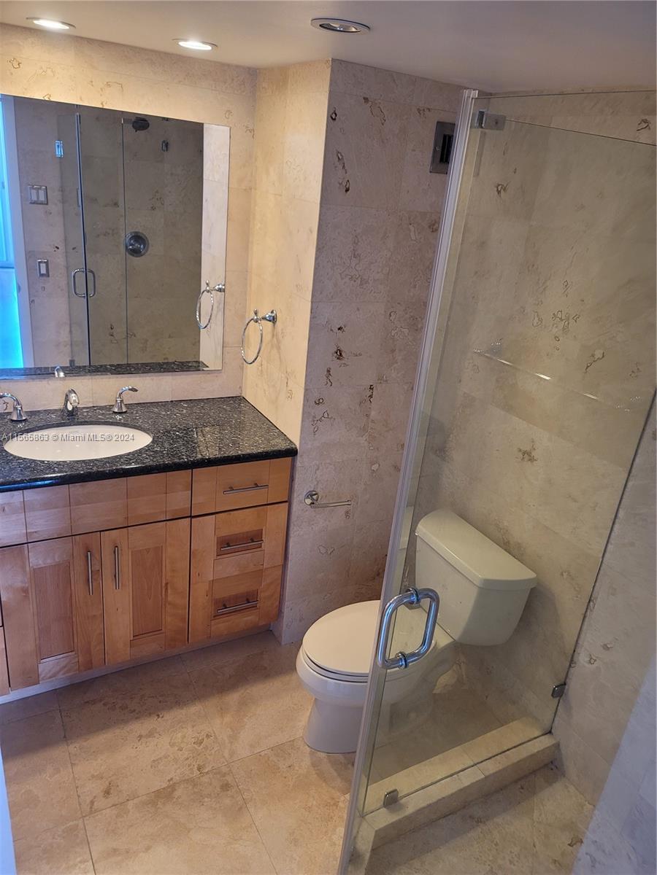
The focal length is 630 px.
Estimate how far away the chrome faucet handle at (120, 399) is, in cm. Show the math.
Opposite edges: (130, 385), (115, 414)
Actual size: about 12.7 cm
Size in pixels = sqrt((130 - 115)^2 + (414 - 385)^2) = 33 px
Distance from the camera = focal length * actual size / size in pixels = 630 * 12.7 / 33 = 242.5 cm
